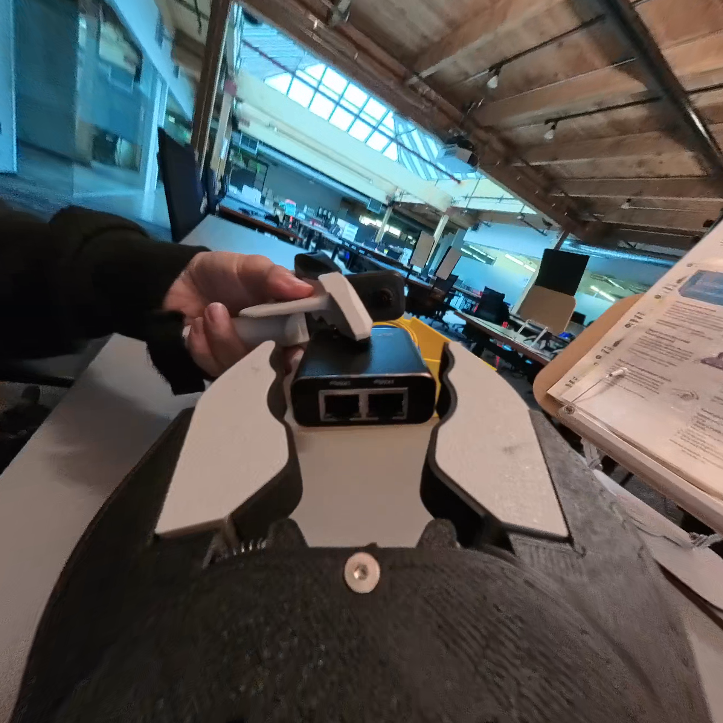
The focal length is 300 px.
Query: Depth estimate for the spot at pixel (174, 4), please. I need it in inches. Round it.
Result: 185 inches.
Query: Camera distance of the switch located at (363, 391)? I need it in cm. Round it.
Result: 11 centimetres.
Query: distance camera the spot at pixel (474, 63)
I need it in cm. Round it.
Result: 394 centimetres.
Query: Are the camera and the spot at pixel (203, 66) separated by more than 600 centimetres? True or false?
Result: False.
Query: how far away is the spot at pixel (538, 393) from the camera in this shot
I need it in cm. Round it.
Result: 46 centimetres.
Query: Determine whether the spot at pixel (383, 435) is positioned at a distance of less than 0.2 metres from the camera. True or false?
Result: False.
